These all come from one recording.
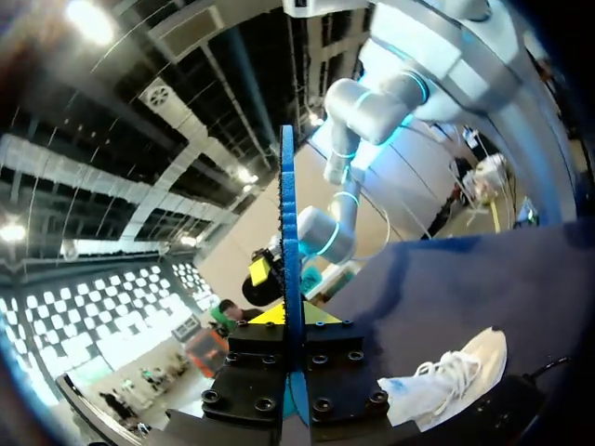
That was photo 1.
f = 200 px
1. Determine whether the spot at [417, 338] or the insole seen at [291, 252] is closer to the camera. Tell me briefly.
the insole seen at [291, 252]
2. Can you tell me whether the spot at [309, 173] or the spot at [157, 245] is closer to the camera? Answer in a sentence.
The spot at [309, 173] is closest.
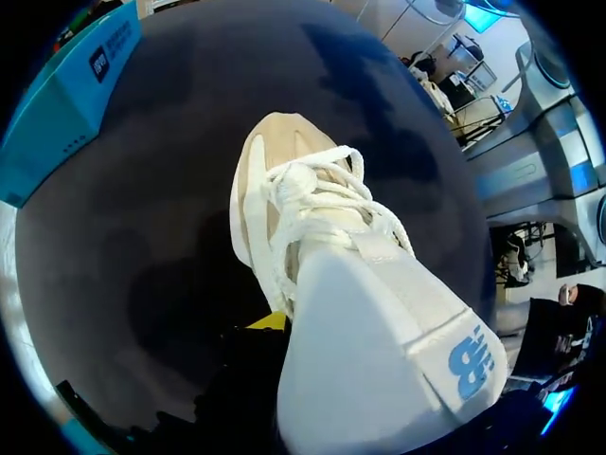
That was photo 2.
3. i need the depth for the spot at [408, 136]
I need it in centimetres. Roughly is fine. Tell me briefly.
Close to 26 centimeters.
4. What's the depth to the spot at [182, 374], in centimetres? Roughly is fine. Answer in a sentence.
That's 13 centimeters.
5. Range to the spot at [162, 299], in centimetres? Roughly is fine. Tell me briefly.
Estimated at 14 centimeters.
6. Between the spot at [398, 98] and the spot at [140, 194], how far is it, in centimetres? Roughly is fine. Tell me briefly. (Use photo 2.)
Roughly 42 centimeters in a straight line.
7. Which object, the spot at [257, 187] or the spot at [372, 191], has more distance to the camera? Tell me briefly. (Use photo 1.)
The spot at [257, 187].
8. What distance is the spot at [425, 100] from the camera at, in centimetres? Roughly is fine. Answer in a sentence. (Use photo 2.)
It's roughly 31 centimeters from the lens.
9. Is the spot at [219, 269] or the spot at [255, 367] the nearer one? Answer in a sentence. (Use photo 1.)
The spot at [255, 367] sits closer.
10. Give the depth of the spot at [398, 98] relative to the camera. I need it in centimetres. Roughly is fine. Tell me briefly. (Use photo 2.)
Close to 28 centimeters.
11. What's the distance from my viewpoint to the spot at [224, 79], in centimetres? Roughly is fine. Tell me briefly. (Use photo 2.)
Close to 20 centimeters.
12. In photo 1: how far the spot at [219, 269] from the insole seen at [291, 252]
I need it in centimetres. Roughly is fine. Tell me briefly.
~277 centimeters
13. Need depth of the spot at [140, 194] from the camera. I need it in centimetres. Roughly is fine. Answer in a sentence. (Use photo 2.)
I'd say 15 centimeters.
